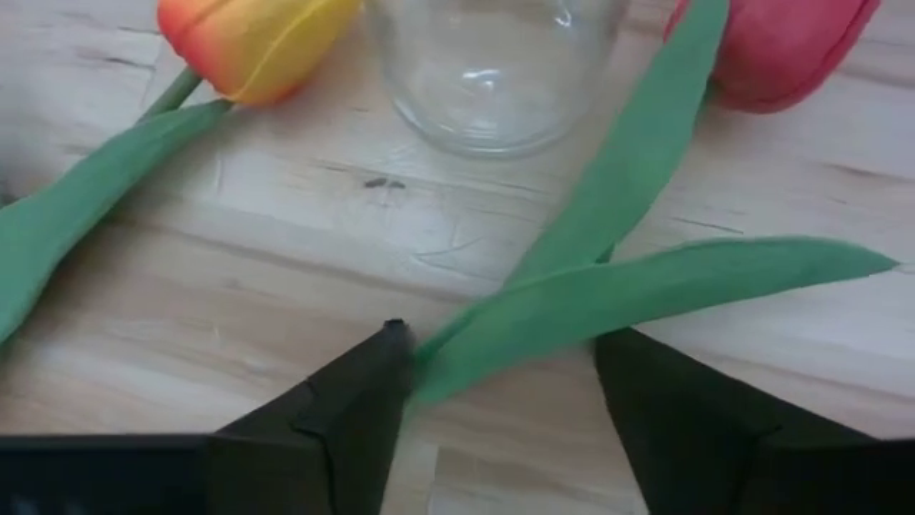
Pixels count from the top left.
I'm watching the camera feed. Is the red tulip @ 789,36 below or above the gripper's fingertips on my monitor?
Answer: Above.
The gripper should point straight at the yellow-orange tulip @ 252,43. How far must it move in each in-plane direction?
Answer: Left 5.3 centimeters; up 6.4 centimeters.
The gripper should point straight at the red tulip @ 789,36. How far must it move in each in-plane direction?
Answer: Right 4.8 centimeters; up 6.4 centimeters.
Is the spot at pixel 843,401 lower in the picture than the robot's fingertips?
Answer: Yes.
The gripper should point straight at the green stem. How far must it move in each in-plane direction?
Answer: Left 7.3 centimeters; up 5.6 centimeters.
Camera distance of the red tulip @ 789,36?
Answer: 8.1 centimeters.
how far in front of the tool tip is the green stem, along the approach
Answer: 1.6 centimeters.
